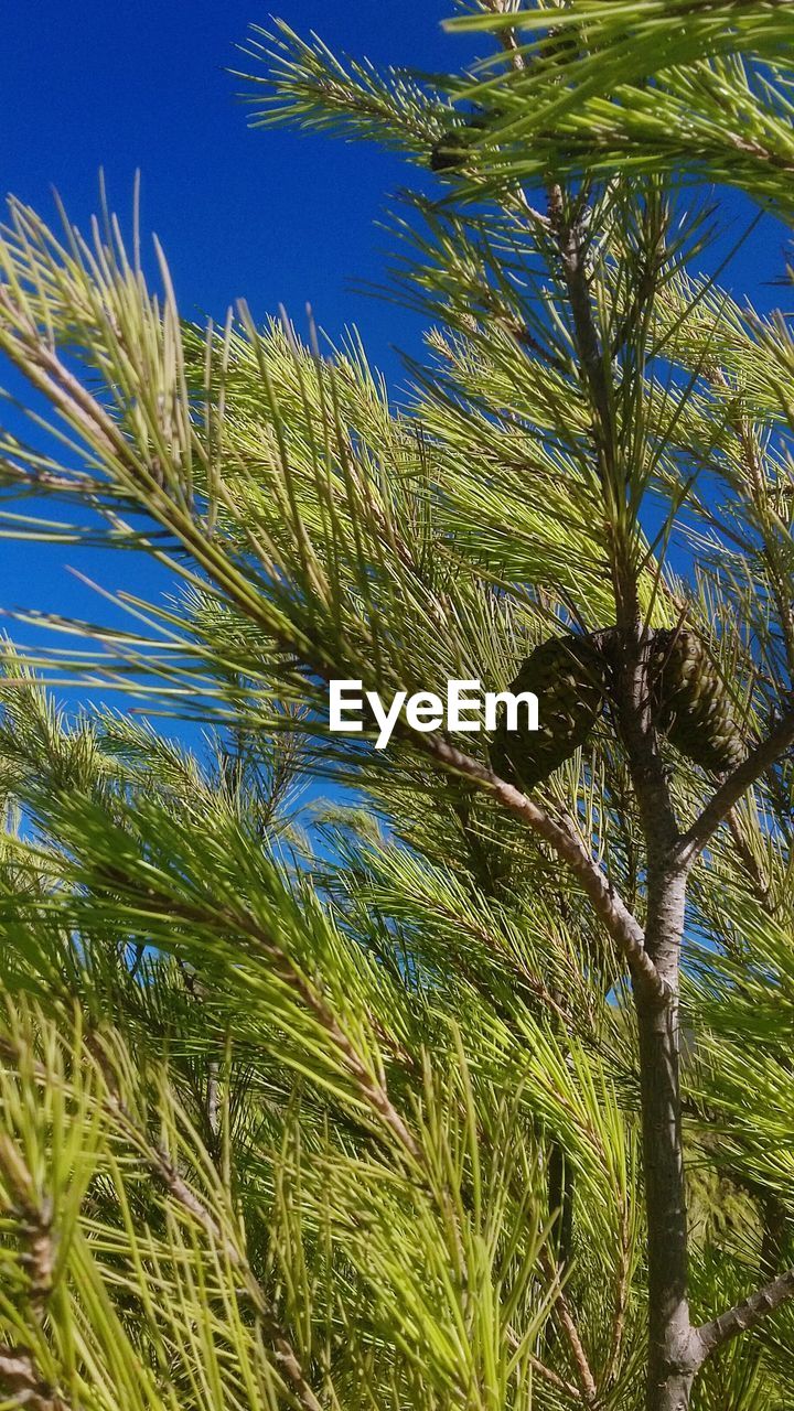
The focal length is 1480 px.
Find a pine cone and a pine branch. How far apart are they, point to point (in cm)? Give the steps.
Pine cone: at (558, 709), depth: about 69.0 cm
Pine branch: at (572, 862), depth: about 69.8 cm
Offset across the image: about 7.3 cm
Depth offset = 69.8 - 69.0 = 0.8 cm
Distance = sqrt(offset across the image^2 + depth offset^2) = sqrt(7.3^2 + 0.8^2) = 7.3 cm
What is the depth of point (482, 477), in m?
0.838
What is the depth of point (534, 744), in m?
0.689
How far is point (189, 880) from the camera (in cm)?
66.8
